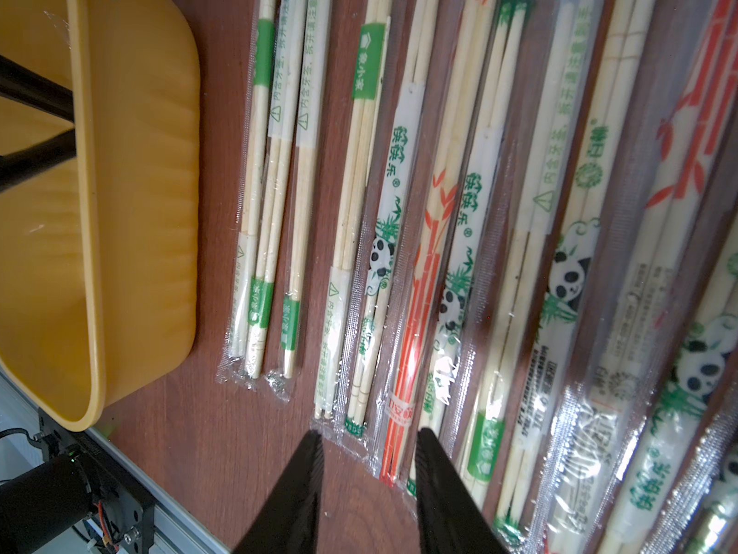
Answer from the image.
Need to know if point (290, 159) is further from the camera than point (630, 217). True or false? -> true
For this image, is the camera closer to point (235, 220) or not, when compared with point (423, 194)? True or false? -> false
does the camera sit more than 3 in from point (730, 459)
True or false? -> true
